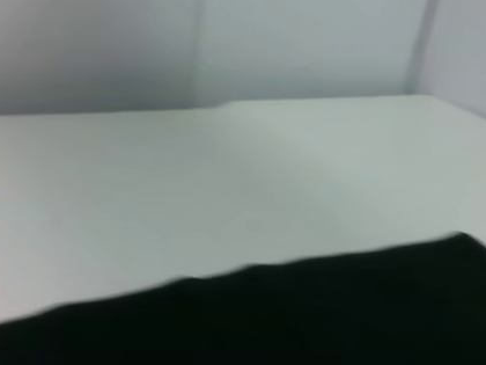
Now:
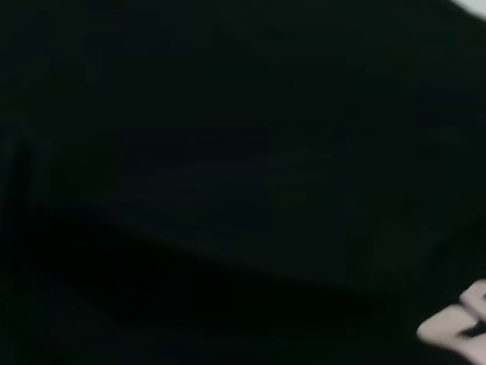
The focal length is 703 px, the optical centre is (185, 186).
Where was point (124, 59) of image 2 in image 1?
out of view
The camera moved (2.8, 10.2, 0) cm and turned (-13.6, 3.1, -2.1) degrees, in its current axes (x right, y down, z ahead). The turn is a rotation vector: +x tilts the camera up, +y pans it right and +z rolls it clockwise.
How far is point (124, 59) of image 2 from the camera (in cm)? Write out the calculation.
In image 1: out of view, so can't triangulate
Depth by eye ≈ 43.0 cm
